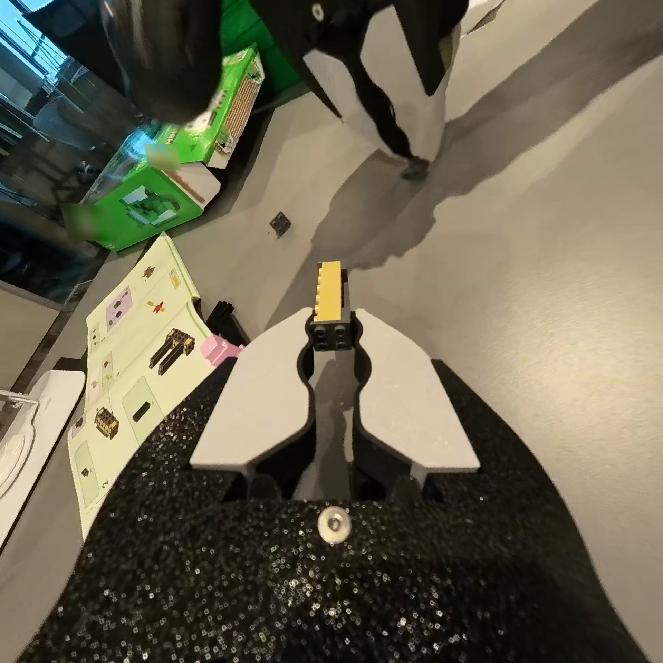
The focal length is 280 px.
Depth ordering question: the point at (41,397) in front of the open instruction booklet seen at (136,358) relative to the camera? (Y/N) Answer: N.
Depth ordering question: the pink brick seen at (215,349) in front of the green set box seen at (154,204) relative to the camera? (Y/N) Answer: Y.
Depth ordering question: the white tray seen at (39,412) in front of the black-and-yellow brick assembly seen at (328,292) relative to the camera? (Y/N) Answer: N.
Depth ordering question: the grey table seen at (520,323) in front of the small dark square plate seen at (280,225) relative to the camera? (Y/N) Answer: Y.
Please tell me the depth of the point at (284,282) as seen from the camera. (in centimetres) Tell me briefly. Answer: The distance from the camera to the point at (284,282) is 23.0 cm.
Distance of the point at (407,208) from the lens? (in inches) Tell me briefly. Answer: Relative to the camera, the point at (407,208) sits at a depth of 7.8 in.
